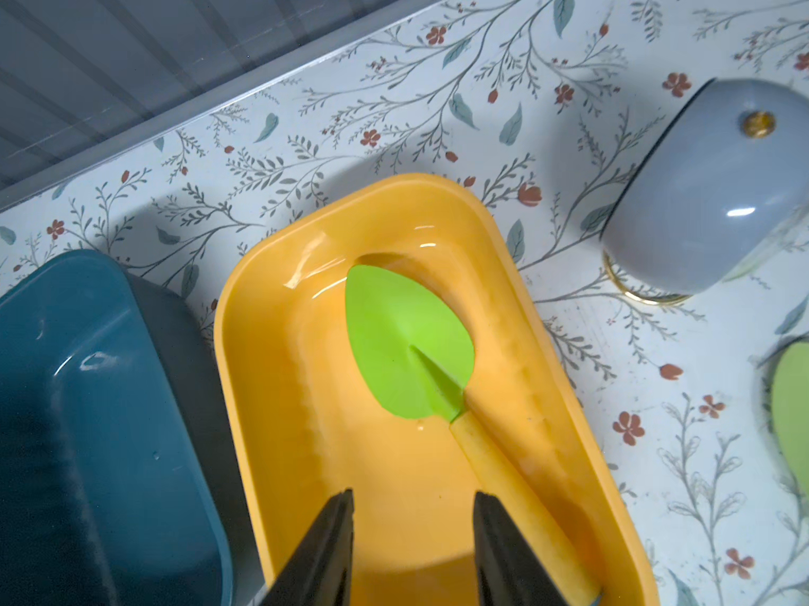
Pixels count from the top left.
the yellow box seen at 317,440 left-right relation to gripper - Left.
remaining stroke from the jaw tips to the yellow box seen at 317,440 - 112 millimeters.
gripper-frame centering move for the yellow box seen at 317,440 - Left by 67 millimeters, then down by 88 millimeters.
